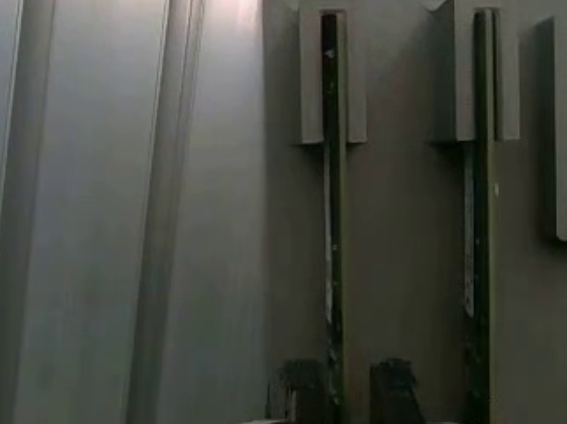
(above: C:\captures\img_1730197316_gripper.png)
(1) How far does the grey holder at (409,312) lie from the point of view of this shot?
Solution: 18.6 cm
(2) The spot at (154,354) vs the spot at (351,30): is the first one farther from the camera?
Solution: yes
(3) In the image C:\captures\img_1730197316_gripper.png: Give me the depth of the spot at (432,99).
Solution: 18.1 cm
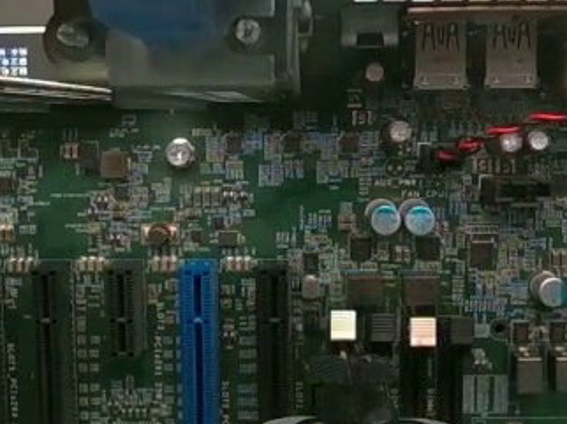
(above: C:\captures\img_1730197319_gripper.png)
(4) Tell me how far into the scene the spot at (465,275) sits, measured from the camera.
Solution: 19.7 cm
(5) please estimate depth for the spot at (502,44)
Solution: 17.2 cm
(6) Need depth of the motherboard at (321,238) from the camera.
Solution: 19.7 cm
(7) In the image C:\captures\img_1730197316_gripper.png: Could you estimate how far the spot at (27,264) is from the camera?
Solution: 19.3 cm
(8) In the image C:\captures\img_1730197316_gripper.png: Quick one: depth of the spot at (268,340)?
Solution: 19.1 cm
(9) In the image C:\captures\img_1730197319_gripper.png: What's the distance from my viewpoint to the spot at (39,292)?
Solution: 19.2 cm
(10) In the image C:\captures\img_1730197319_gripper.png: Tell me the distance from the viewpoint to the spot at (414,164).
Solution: 19.3 cm
